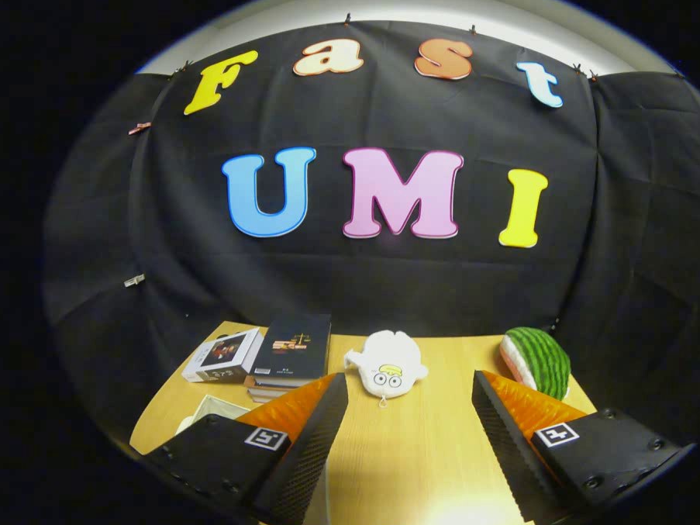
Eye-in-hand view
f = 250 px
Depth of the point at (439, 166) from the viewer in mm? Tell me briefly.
I'd say 701mm.
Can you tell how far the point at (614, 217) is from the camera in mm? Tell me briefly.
557mm or so.
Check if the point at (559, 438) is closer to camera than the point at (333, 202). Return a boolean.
true
